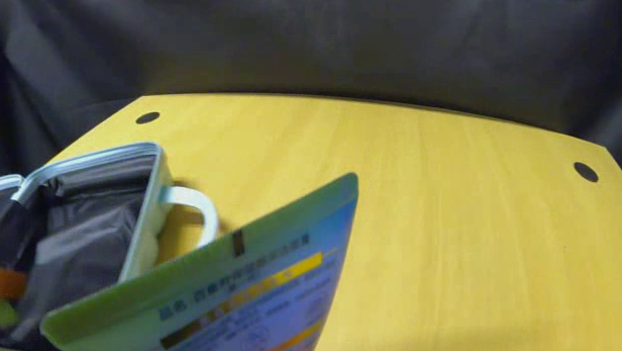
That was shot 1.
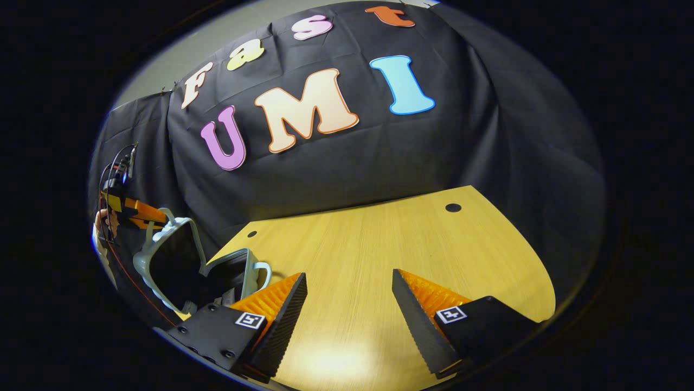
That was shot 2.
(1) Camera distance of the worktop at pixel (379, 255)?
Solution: 42.0 centimetres
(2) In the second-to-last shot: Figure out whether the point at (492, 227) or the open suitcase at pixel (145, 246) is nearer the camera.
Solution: The open suitcase at pixel (145, 246)
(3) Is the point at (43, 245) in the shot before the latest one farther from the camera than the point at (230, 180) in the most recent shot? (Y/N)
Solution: N
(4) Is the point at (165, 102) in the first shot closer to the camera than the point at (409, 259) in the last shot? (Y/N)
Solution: N
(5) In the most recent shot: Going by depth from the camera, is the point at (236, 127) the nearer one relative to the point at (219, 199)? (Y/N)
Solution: Y
